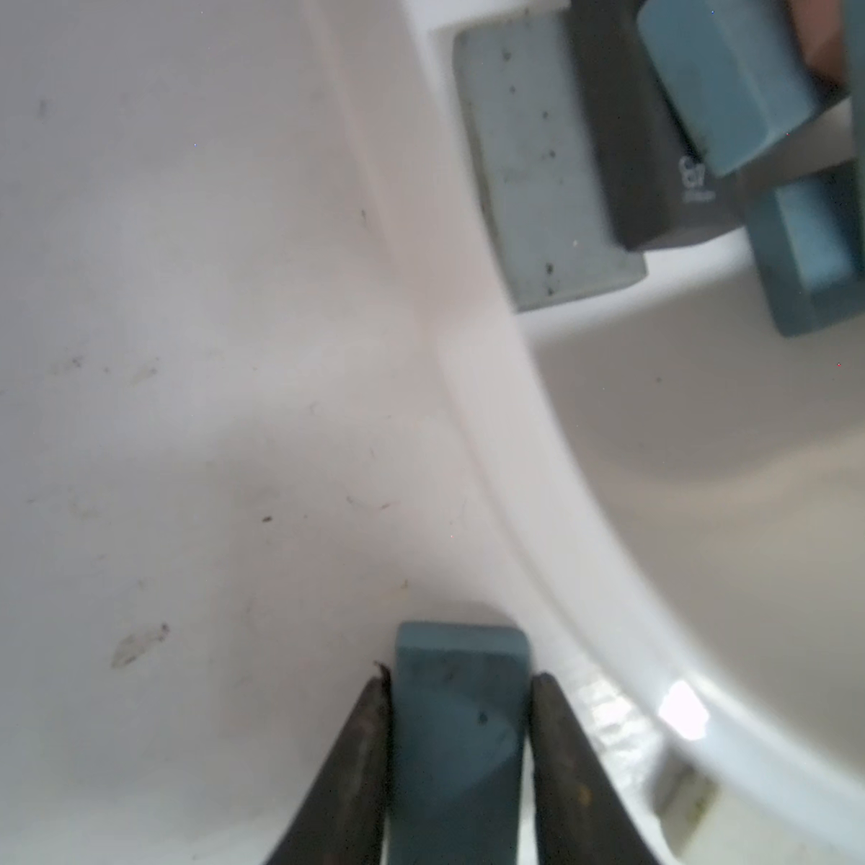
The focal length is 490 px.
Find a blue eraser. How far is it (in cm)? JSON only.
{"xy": [741, 88], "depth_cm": 6.6}
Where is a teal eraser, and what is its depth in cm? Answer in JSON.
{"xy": [462, 671], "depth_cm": 8.7}
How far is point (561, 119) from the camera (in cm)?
7.9
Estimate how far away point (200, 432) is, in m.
0.09
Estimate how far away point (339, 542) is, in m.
0.09
